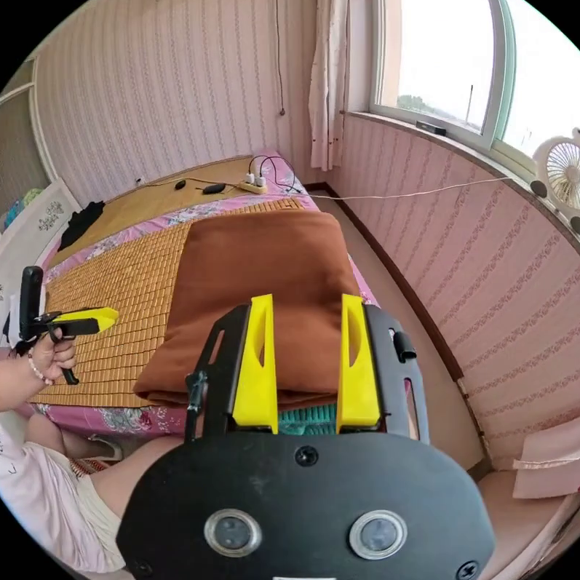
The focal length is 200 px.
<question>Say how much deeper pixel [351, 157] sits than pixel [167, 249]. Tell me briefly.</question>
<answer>0.68m more distance.</answer>
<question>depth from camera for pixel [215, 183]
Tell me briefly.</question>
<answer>Around 1.28m.</answer>
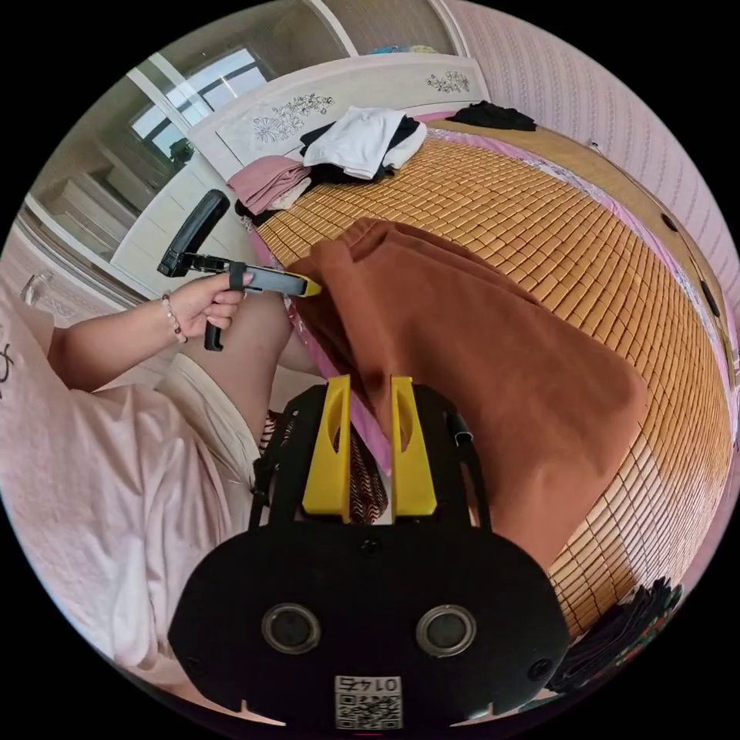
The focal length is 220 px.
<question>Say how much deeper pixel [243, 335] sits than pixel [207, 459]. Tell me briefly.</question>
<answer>0.15m more distance.</answer>
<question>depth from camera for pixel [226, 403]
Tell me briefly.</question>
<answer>Around 0.30m.</answer>
